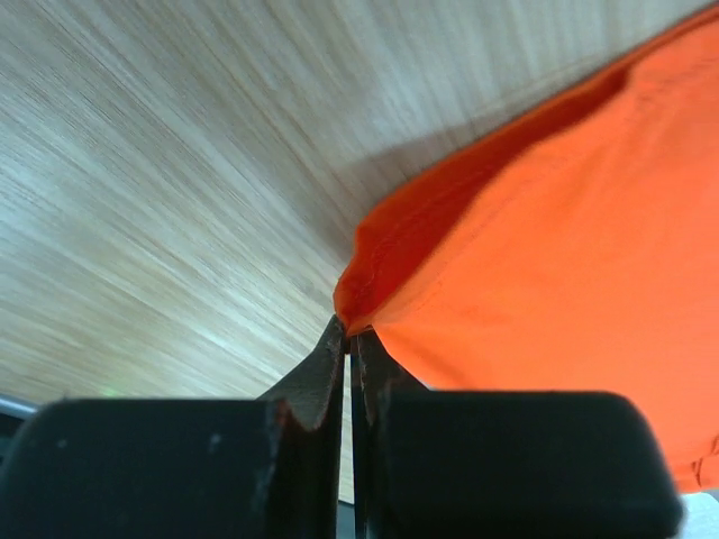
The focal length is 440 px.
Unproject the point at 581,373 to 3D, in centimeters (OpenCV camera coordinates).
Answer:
(12.8, 5.9, 25.4)

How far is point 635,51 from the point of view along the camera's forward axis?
117 millimetres

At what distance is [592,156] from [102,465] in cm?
15.3

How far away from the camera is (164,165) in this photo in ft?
0.407

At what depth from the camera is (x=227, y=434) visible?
0.032 meters

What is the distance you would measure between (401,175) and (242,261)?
6.3 centimetres

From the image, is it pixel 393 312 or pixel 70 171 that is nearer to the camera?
pixel 70 171

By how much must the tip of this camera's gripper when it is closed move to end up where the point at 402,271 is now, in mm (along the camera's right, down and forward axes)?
(19, -19, 16)

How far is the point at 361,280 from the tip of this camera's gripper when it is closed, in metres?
0.019

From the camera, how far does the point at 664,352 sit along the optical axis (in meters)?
0.251

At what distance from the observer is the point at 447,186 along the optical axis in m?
0.142

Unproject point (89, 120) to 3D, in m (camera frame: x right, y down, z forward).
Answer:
(-0.069, -0.039, 0.112)

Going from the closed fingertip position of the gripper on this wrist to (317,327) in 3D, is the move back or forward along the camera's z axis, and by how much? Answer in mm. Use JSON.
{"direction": "forward", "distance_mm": 43}

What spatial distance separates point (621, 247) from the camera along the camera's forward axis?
17.7cm

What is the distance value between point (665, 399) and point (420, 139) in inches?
11.26

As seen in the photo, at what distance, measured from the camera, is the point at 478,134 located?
130mm

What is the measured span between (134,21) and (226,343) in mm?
129

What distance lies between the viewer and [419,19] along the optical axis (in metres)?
0.104

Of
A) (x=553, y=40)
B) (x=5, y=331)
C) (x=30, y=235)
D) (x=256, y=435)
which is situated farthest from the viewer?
(x=5, y=331)

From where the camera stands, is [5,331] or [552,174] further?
[5,331]

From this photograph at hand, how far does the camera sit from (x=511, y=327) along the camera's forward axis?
0.683ft

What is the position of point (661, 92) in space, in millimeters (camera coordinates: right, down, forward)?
(87, -52, 126)

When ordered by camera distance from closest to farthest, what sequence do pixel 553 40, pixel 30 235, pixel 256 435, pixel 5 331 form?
1. pixel 256 435
2. pixel 553 40
3. pixel 30 235
4. pixel 5 331

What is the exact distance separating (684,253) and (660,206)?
0.125ft

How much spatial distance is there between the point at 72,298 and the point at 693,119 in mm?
216

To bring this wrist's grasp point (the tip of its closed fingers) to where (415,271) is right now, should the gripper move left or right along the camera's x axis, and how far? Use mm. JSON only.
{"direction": "right", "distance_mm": 24}

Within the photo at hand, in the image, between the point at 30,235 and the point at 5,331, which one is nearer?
the point at 30,235
